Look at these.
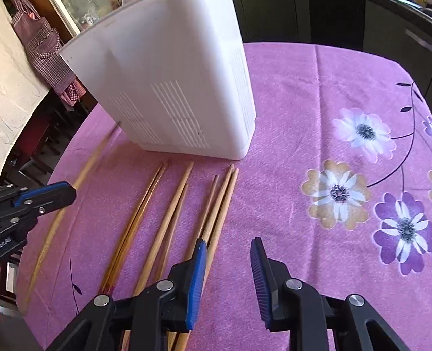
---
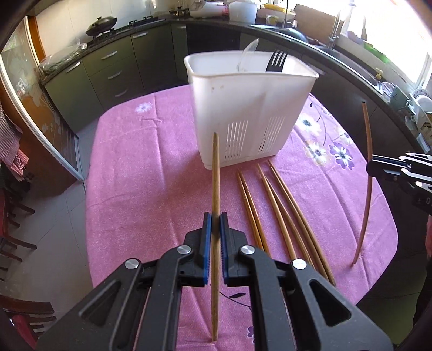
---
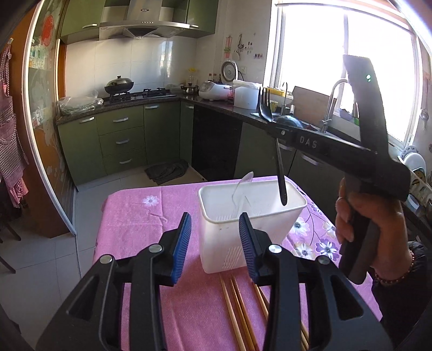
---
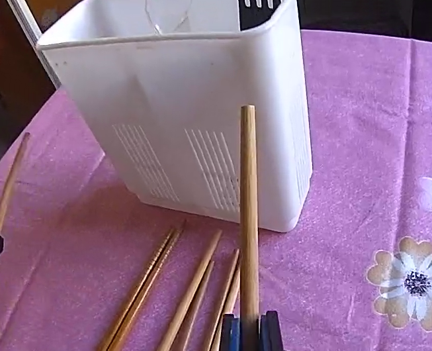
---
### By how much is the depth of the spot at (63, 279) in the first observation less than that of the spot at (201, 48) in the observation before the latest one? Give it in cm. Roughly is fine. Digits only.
152

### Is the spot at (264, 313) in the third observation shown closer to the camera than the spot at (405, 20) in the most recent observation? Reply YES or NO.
YES.

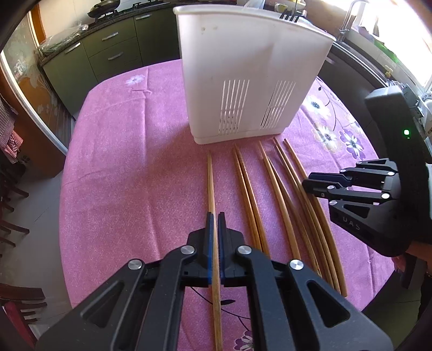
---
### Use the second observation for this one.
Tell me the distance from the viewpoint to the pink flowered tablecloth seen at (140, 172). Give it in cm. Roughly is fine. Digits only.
25

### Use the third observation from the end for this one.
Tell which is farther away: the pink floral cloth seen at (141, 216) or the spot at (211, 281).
pink floral cloth seen at (141, 216)

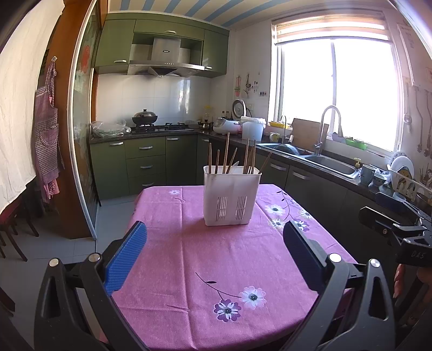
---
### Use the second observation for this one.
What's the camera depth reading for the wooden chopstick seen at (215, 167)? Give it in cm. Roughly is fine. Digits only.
15

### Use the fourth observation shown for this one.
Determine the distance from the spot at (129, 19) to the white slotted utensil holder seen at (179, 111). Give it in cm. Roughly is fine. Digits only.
9

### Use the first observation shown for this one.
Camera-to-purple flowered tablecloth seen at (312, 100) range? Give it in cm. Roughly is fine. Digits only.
21

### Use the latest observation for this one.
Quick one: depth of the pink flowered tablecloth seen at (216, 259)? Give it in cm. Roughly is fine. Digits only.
34

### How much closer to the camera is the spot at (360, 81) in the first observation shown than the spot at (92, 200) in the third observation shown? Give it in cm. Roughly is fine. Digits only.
106

